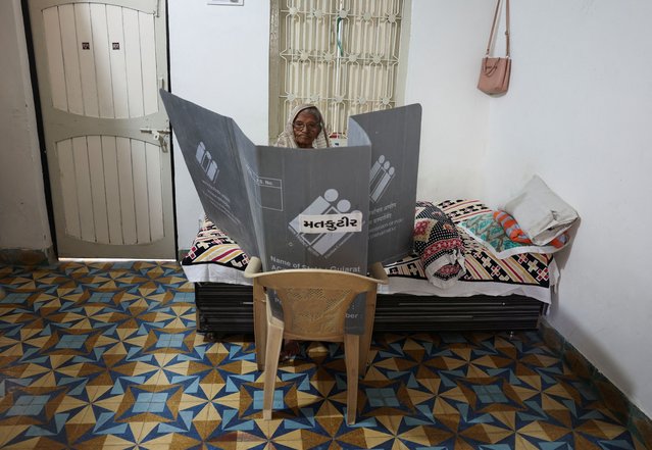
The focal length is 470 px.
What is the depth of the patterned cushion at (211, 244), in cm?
254.9
